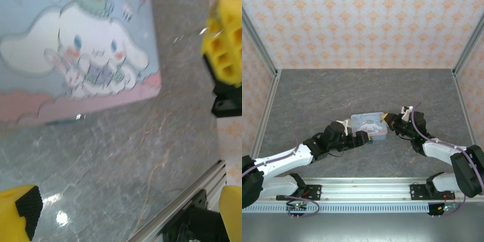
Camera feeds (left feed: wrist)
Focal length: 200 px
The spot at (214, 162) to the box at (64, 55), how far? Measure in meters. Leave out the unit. 0.567
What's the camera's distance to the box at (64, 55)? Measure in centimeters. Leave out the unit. 12.2
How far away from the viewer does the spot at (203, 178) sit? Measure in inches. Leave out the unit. 19.4
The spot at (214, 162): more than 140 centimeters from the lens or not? no
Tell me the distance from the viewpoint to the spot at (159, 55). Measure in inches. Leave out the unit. 13.8
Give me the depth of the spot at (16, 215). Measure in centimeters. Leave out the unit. 7.6
